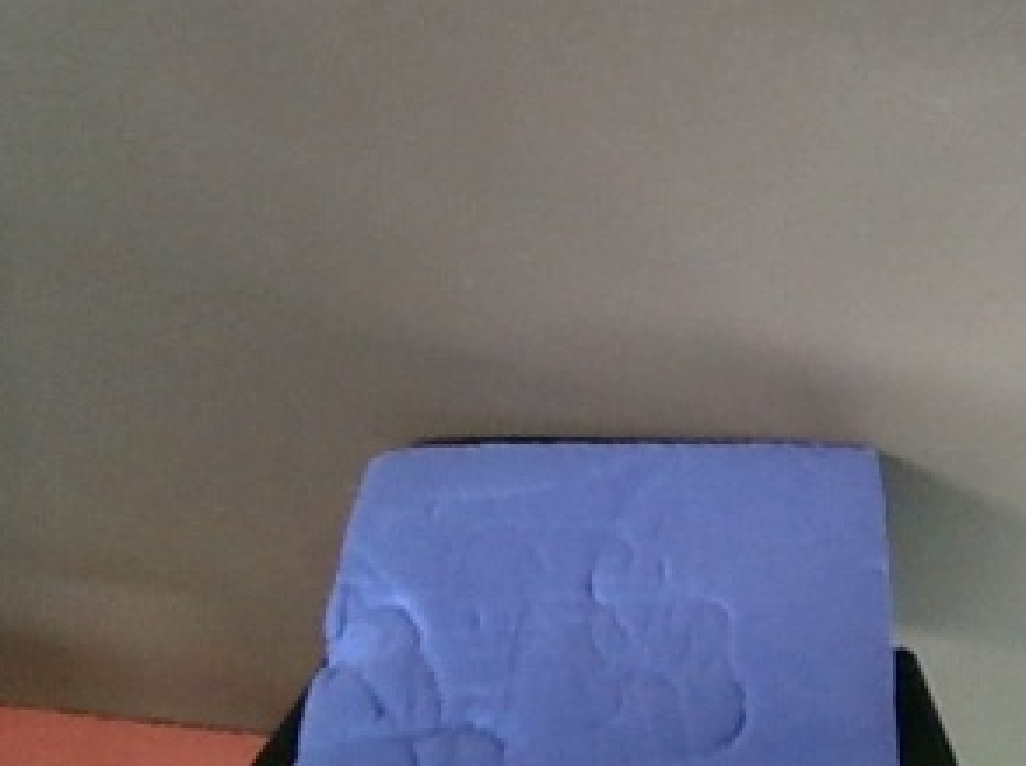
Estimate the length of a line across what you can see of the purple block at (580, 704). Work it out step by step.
Actual size ≈ 5.4 cm
Opposite edges: (309, 704), (891, 704)
Apparent size = 891 − 309 = 582 px
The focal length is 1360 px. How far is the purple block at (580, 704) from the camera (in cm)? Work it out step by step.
Depth = focal length × actual size / apparent size = 1360 × 5.4 / 582 = 12.6 cm
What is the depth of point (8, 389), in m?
0.163
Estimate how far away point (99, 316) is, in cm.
15.5
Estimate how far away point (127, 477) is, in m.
0.169
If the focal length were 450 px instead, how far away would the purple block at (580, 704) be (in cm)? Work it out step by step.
Depth = focal length × actual size / apparent size = 450 × 5.4 / 582 = 4.2 cm
